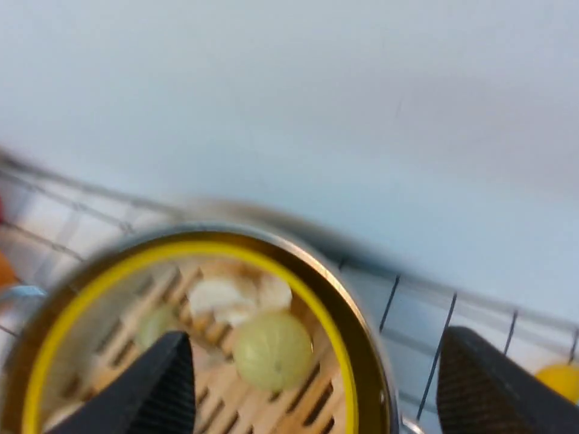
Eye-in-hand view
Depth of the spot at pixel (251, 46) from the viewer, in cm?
23.6 cm
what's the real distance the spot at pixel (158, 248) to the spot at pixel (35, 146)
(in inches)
6.0 in
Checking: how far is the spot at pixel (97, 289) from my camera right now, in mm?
383 mm
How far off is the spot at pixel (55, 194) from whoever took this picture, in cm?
50.7 cm
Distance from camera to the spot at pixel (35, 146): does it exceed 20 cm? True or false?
True
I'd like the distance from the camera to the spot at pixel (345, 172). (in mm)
322 mm
